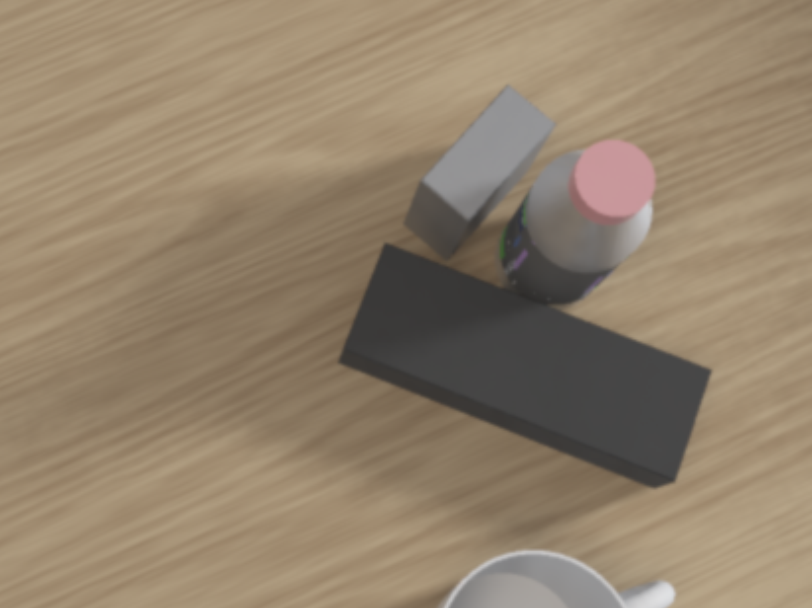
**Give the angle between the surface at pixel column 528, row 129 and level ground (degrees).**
0 deg

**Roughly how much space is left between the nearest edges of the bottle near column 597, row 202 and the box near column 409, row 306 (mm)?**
5mm

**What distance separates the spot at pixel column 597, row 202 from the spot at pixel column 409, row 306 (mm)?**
117mm

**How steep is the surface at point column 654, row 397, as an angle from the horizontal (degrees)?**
0 deg

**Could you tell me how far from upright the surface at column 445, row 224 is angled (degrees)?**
0 deg

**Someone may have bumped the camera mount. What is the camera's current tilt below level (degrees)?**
77 deg

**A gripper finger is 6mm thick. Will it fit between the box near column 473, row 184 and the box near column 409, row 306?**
Yes

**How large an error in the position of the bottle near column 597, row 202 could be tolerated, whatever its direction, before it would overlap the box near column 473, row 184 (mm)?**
9mm

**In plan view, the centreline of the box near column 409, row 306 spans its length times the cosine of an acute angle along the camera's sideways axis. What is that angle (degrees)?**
21 deg

